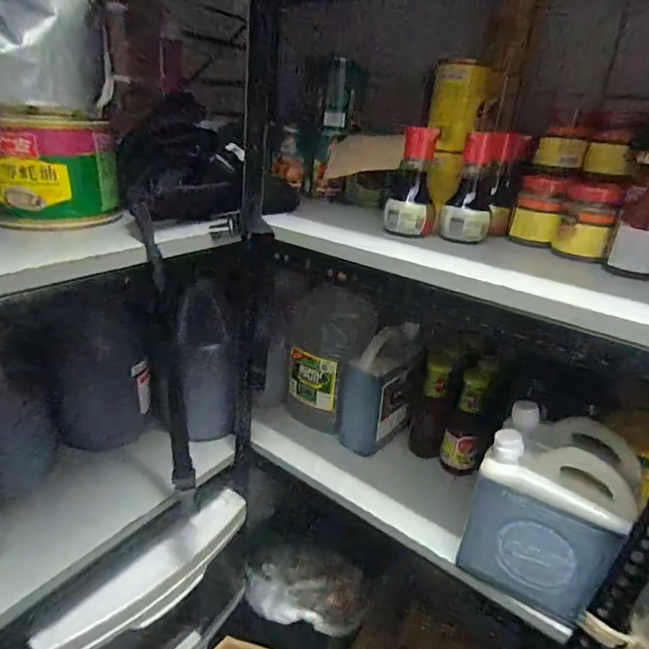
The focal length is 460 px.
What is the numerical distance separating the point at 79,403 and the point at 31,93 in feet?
1.33

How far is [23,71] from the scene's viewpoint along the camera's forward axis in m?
0.47

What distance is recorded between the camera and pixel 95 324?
0.66m

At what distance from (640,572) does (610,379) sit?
0.29m

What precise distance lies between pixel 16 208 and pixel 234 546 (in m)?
0.67

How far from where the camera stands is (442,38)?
71.2cm

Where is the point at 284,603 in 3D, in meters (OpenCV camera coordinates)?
(-0.084, 0.579, 0.964)

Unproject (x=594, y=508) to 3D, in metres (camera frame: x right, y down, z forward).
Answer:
(0.297, 0.202, 0.511)

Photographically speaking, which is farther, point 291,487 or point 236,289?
point 291,487

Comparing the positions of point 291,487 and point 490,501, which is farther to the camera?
point 291,487

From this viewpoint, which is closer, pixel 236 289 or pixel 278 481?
pixel 236 289

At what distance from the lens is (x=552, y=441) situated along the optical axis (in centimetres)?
62.1

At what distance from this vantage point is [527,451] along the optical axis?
21.62 inches

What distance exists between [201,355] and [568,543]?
55.7cm

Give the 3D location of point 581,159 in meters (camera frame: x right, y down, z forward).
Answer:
(0.355, -0.229, 0.644)

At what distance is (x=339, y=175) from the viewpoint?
0.79 meters

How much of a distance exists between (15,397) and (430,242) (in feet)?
1.88

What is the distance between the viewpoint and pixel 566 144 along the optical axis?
2.138 ft

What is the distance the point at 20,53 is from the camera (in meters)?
0.46

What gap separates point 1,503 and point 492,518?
1.971 ft

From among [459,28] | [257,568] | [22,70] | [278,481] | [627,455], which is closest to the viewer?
[22,70]

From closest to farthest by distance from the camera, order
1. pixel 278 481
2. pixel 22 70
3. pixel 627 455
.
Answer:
pixel 22 70
pixel 627 455
pixel 278 481

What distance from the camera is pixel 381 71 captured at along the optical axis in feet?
2.44
